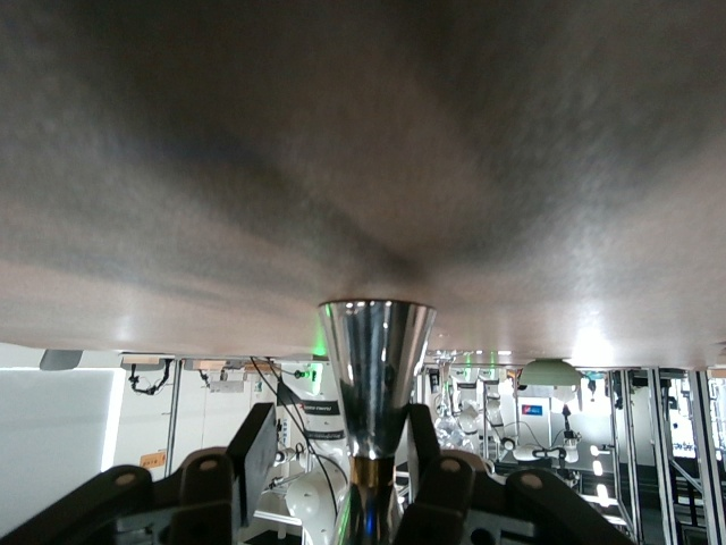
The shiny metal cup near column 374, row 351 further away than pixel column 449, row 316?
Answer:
No
